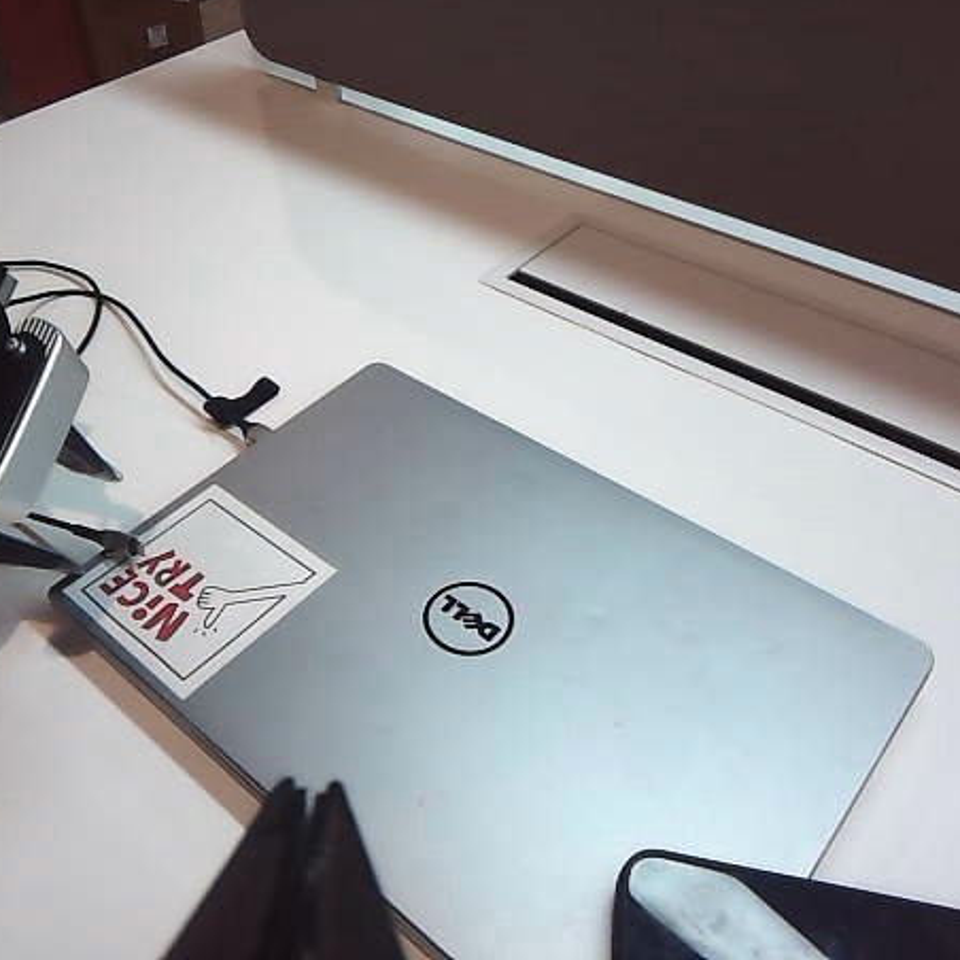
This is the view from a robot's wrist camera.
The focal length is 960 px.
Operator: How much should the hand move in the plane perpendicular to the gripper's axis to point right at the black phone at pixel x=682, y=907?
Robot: 101 millimeters right; 227 millimeters down
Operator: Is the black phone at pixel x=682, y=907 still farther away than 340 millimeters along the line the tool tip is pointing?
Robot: No
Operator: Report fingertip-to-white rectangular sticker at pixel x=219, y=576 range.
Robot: Around 366 millimeters
